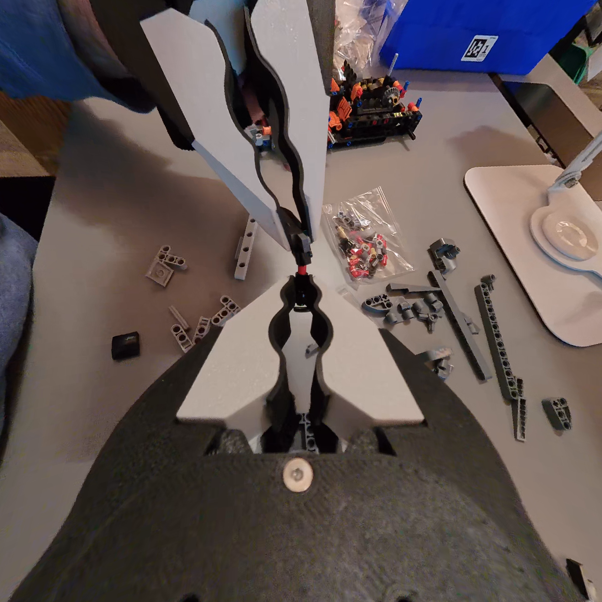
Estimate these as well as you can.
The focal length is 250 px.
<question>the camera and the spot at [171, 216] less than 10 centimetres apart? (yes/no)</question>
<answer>No.</answer>
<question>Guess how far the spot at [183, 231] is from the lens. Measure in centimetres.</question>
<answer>Roughly 22.8 centimetres.</answer>
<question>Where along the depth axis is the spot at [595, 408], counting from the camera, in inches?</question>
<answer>Roughly 8.4 inches.</answer>
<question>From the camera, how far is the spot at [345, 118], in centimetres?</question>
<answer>Roughly 28.5 centimetres.</answer>
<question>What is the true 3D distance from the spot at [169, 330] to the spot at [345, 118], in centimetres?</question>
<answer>Roughly 28.9 centimetres.</answer>
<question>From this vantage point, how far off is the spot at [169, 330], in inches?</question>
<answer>Roughly 7.6 inches.</answer>
